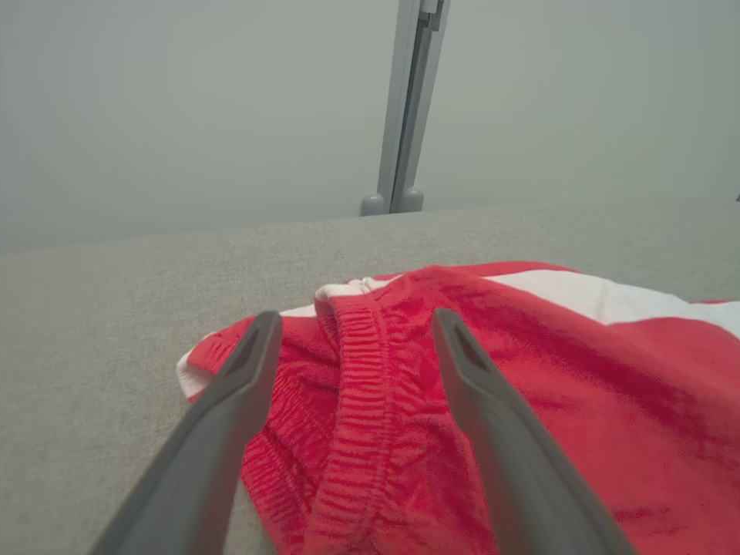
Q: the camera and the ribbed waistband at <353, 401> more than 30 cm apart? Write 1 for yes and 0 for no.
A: 0
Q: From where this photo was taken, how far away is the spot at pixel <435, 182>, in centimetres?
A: 66.2 cm
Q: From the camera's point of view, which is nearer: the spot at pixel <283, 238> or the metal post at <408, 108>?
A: The spot at pixel <283, 238>
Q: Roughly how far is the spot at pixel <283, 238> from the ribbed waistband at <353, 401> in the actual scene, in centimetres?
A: 19.7 cm
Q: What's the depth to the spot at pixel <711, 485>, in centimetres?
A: 13.5 cm
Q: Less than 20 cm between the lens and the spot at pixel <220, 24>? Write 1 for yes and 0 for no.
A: 0
